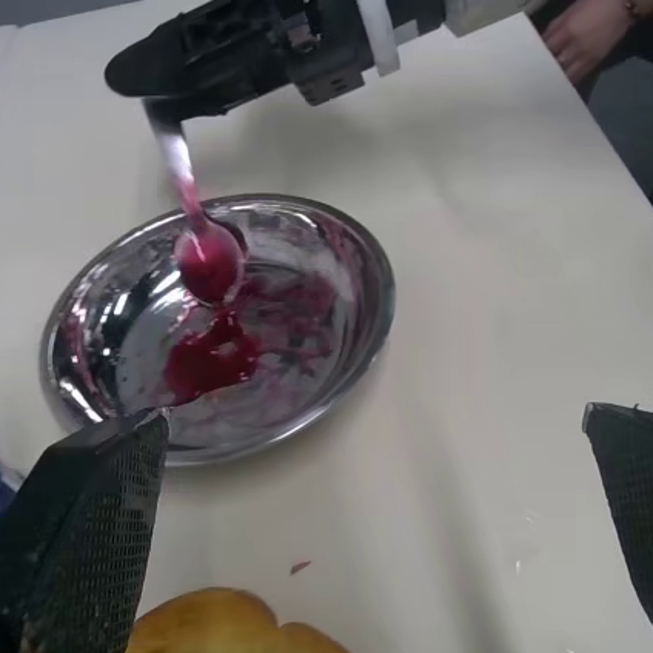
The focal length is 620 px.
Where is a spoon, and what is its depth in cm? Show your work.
Position in the image: (208, 250)
Edges: (181, 126), (220, 303)
Apparent span = √((220 − 181)² + (303 − 126)²) = 181 px
Physical span ≈ 8.1 cm
Depth = focal length × physical span ÷ apparent span = 620 × 8.1 ÷ 181 = 27.7 cm
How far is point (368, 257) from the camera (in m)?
0.240
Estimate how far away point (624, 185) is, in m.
0.282
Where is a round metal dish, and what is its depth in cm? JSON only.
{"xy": [318, 308], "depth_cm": 25.4}
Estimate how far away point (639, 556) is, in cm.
8.7
